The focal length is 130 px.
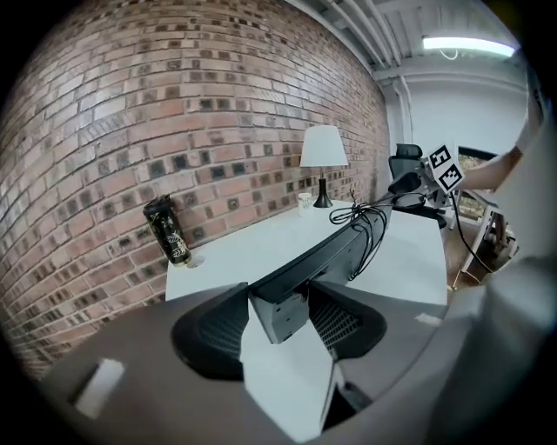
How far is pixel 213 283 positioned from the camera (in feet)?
0.857

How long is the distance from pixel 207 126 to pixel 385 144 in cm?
267.3

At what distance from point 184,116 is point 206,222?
1.182ft

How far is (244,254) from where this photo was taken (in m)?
0.356

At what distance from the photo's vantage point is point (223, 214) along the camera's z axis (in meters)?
0.459

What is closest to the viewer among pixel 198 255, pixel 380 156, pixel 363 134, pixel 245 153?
pixel 198 255

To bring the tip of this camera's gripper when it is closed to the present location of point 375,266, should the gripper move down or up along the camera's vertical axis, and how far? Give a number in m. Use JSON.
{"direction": "down", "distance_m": 0.045}

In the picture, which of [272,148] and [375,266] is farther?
[272,148]

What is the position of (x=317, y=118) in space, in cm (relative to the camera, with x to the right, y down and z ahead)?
(22.8, -58.7, 62.7)

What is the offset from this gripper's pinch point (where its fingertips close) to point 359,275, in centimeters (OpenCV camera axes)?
(15.6, 5.6, 11.6)

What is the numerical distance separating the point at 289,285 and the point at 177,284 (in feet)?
1.078

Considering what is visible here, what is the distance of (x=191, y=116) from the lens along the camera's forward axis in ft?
1.014

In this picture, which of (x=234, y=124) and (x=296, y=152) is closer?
(x=234, y=124)

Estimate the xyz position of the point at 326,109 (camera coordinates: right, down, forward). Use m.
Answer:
(0.312, -0.709, 0.656)

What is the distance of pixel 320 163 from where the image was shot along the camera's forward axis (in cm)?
48.2

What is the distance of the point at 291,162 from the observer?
59.1 centimetres

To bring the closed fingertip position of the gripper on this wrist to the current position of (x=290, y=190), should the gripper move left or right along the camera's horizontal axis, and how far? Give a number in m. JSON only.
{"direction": "right", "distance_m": 0.053}

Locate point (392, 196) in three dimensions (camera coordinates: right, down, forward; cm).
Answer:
(29.2, -6.0, 26.7)

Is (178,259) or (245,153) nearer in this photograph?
(178,259)

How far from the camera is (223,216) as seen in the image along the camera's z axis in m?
0.461

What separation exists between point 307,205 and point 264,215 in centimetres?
18.9

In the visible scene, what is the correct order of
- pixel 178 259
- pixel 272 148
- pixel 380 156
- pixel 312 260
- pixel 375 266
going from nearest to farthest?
pixel 312 260 → pixel 375 266 → pixel 178 259 → pixel 272 148 → pixel 380 156

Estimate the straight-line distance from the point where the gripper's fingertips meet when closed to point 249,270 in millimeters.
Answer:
207

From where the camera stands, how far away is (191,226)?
15.71 inches

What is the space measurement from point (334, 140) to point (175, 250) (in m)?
0.680

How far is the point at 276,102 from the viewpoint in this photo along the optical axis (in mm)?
463

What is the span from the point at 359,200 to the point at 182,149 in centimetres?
145.3
